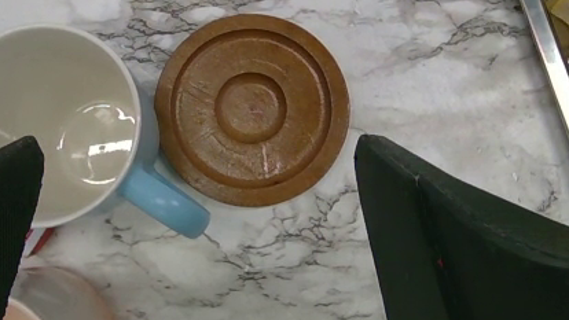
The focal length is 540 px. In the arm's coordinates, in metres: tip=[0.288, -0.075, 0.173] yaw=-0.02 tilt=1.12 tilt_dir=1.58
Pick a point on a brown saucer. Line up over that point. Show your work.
Brown saucer: pixel (252, 95)
Going straight down, the gripper lands at: (227, 182)
Error right in the picture ≈ 0.015 m
Error up in the picture ≈ 0.049 m
Picture right, in the arm's axes = (cos(yaw), sin(yaw)) = (cos(-0.02), sin(-0.02)) = (1.000, -0.020)
Picture up, in the arm's axes = (-sin(yaw), cos(yaw)) = (0.020, 1.000)
Move = error right × picture right + error up × picture up = 0.015 × (1.000, -0.020) + 0.049 × (0.020, 1.000) = (0.016, 0.049) m
Goal = tip + move = (0.288, -0.075) + (0.016, 0.049) = (0.304, -0.026) m
Distance to move = √(0.016² + 0.049²) = 0.052 m
Lined up before moving (within 0.02 m)? 0.052 ≥ 0.02, so no
